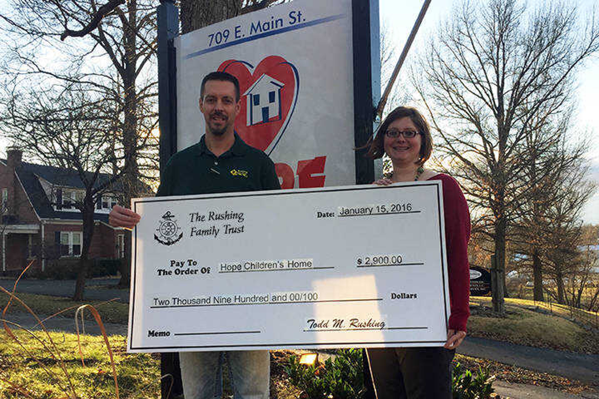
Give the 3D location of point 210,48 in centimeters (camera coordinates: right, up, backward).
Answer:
(-72, 121, -357)

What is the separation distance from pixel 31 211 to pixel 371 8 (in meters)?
37.5

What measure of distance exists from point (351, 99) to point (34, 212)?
3690 centimetres

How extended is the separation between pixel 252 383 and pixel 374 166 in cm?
149

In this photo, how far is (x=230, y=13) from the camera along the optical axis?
4332 mm

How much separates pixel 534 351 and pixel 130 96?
37.3ft

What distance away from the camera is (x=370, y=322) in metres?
2.20

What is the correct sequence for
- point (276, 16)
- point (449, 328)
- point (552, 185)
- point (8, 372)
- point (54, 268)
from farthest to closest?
point (54, 268), point (552, 185), point (8, 372), point (276, 16), point (449, 328)

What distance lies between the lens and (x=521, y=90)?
18219 mm

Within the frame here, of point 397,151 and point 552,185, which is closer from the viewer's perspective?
point 397,151

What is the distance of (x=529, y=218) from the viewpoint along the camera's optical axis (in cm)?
1675

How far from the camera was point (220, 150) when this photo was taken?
101 inches

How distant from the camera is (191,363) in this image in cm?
242

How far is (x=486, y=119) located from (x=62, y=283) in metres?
22.9

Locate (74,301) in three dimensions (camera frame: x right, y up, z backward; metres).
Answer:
(-7.50, -3.39, -14.83)

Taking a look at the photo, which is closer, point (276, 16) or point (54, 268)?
point (276, 16)

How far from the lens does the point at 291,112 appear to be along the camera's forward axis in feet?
10.4

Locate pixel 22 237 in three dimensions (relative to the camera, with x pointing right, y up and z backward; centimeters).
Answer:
(-2114, -293, -3391)

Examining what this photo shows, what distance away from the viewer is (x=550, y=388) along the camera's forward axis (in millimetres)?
6586

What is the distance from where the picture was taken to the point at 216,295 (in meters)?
2.36

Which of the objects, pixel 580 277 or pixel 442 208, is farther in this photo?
pixel 580 277

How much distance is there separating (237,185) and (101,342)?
15.9ft

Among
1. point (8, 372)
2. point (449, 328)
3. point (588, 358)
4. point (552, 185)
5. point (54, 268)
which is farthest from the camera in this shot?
point (54, 268)
